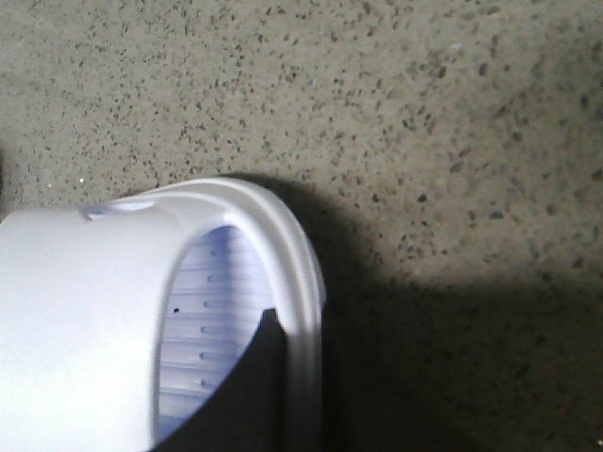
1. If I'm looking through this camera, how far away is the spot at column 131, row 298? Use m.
0.125
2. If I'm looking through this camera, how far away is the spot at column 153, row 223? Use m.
0.138
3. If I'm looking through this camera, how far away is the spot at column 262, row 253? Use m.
0.114
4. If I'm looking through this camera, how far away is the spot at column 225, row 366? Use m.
0.151
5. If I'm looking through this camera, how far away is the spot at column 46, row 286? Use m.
0.139
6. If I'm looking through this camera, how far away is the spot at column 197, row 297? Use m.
0.157
